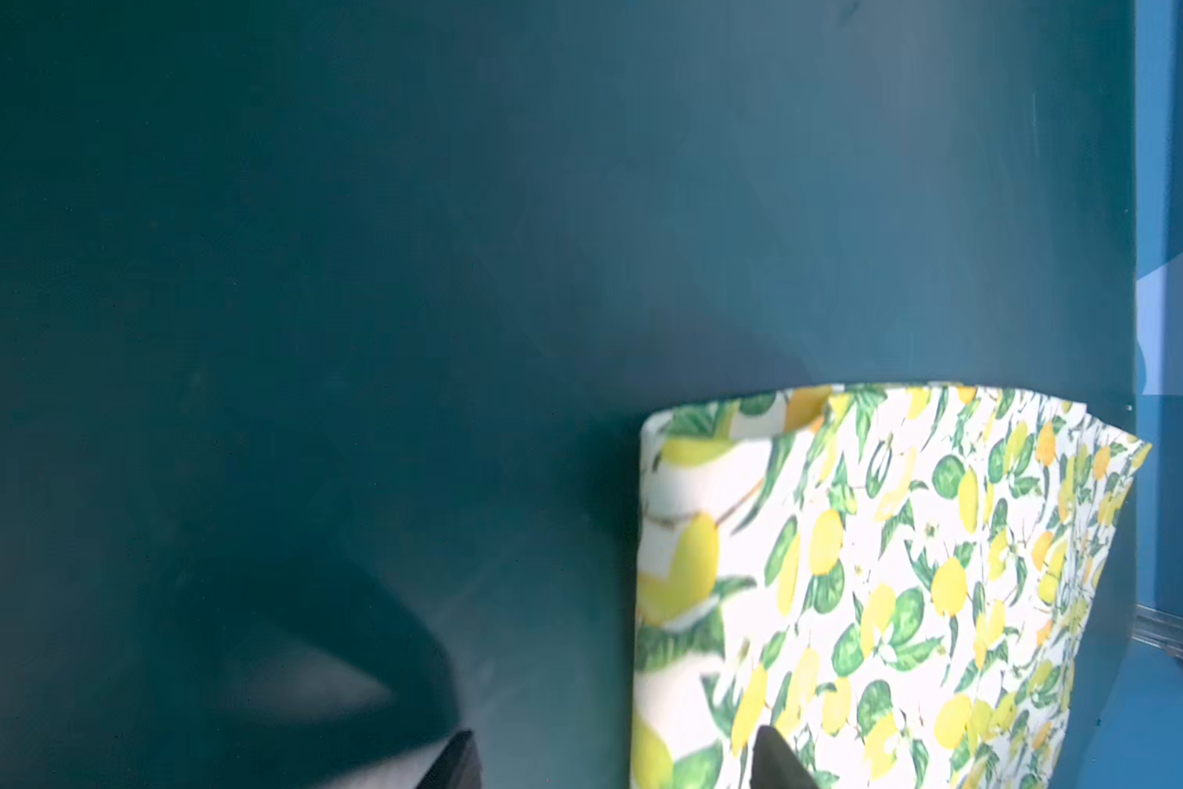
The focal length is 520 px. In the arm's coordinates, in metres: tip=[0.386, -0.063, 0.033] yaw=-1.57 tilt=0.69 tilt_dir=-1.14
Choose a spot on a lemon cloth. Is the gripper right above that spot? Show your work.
Lemon cloth: at (878, 532)
Spot straight below the gripper: (550, 667)
Error right in the image ≈ 0.130 m
Error up in the image ≈ -0.002 m
Image right, in the arm's axes = (cos(yaw), sin(yaw)) = (cos(-1.57), sin(-1.57)) = (0.001, -1.000)
Image up, in the arm's axes = (-sin(yaw), cos(yaw)) = (1.000, 0.001)
Move = error right * image right + error up * image up = 0.130 * (0.001, -1.000) + (-0.002) * (1.000, 0.001) = (-0.002, -0.130) m
Goal = tip + move = (0.386, -0.063) + (-0.002, -0.130) = (0.384, -0.193) m
Length of the move = sqrt((-0.002)^2 + (-0.130)^2) = 0.130 m
Lined up (within 0.02 m)? 0.130 >= 0.02, so no
